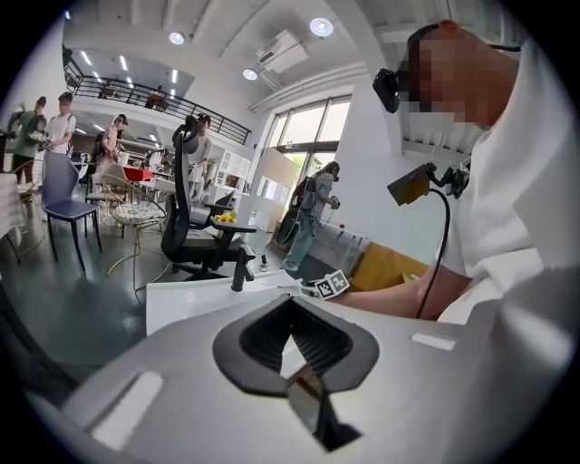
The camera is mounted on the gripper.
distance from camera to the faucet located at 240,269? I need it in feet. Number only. 1.5
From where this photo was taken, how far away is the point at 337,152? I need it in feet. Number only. 9.0
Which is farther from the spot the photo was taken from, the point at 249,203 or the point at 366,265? point at 249,203
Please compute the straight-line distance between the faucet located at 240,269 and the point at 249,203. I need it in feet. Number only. 9.4
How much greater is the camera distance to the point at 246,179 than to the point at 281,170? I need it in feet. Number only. 6.3
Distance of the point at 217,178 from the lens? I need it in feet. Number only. 12.7
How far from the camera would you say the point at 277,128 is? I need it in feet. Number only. 16.1
